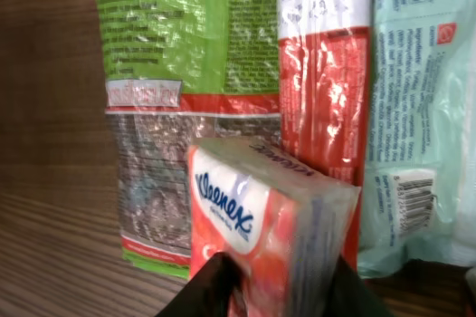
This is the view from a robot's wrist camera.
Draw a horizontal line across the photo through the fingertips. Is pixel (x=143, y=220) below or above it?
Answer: Pixel (x=143, y=220) appears above the fingertips in the photo.
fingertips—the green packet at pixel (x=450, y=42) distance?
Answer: About 0.085 meters straight-line.
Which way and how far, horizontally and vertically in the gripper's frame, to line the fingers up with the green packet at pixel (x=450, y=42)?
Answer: The gripper should go 0.050 meters to the right and 0.067 meters up.
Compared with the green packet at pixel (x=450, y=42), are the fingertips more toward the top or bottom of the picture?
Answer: The fingertips are nearer the bottom of the picture than the green packet at pixel (x=450, y=42).
